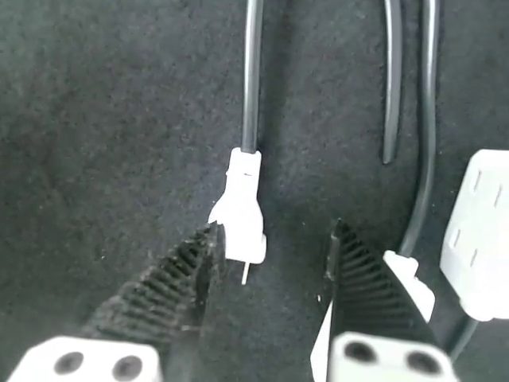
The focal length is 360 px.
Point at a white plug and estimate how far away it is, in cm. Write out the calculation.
Pixel: (237, 211)
Endpoints: (232, 150), (239, 260)
Span in pixels = √((239 − 232)² + (260 − 150)²) = 110 px
True span ≈ 4.0 cm
Depth = focal length × true span ÷ span in pixels = 360 × 4.0 ÷ 110 = 13.1 cm
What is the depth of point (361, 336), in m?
0.08
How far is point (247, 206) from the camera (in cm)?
12.4
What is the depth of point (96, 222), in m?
0.14
